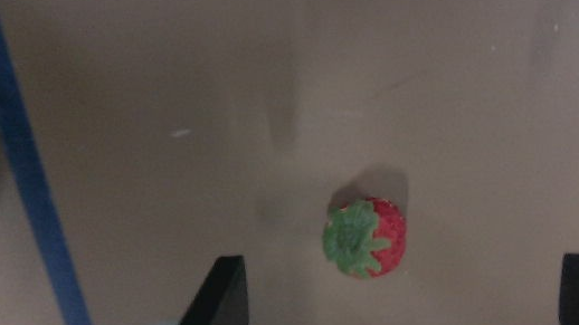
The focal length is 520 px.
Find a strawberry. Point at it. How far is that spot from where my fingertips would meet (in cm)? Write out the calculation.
Where the fingertips would meet: at (401, 269), depth: about 15.9 cm
Strawberry: at (363, 236), depth: about 18.4 cm
Ahead = object depth - fingertip depth = 18.4 - 15.9 = 2.5 cm
Right of the fingertips: about -1.2 cm
Down from the fingertips: about -0.6 cm
Straight-line distance = sqrt(ahead^2 + right^2 + down^2) = sqrt(2.5^2 + (-1.2)^2 + (-0.6)^2) = 2.8 cm
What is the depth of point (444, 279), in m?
0.246
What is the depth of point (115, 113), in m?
0.172
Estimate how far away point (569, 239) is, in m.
0.252
